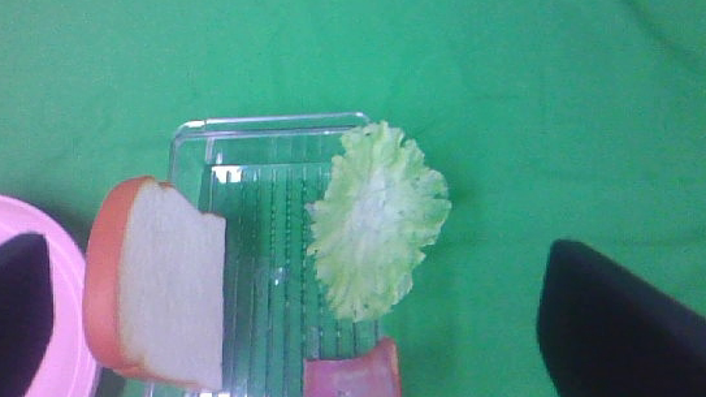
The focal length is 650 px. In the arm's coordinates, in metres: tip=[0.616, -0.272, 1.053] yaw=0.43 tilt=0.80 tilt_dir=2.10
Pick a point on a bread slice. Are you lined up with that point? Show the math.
Bread slice: at (154, 249)
Spot straight below the gripper: (342, 374)
Gap right in the picture ≈ -0.094 m
Gap up in the picture ≈ 0.057 m
Picture right, in the arm's axes = (cos(yaw), sin(yaw)) = (cos(0.43), sin(0.43)) = (0.909, 0.417)
Picture up, in the arm's axes = (-sin(yaw), cos(yaw)) = (-0.417, 0.909)
Move = gap right × picture right + gap up × picture up = -0.094 × (0.909, 0.417) + 0.057 × (-0.417, 0.909) = (-0.109, 0.013) m
Goal = tip + move = (0.616, -0.272) + (-0.109, 0.013) = (0.507, -0.259) m
Distance to move = √((-0.109)² + 0.013²) = 0.110 m
Lined up (within 0.02 m)? 0.110 ≥ 0.02, so no
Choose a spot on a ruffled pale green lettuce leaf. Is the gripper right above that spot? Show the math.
Ruffled pale green lettuce leaf: at (382, 208)
Spot straight below the gripper: (342, 374)
Gap right in the picture ≈ 0.028 m
Gap up in the picture ≈ 0.086 m
Picture right, in the arm's axes = (cos(yaw), sin(yaw)) = (cos(0.43), sin(0.43)) = (0.909, 0.417)
Picture up, in the arm's axes = (-sin(yaw), cos(yaw)) = (-0.417, 0.909)
Move = gap right × picture right + gap up × picture up = 0.028 × (0.909, 0.417) + 0.086 × (-0.417, 0.909) = (-0.010, 0.090) m
Goal = tip + move = (0.616, -0.272) + (-0.010, 0.090) = (0.606, -0.182) m
Distance to move = √((-0.010)² + 0.090²) = 0.091 m
Lined up (within 0.02 m)? 0.091 ≥ 0.02, so no
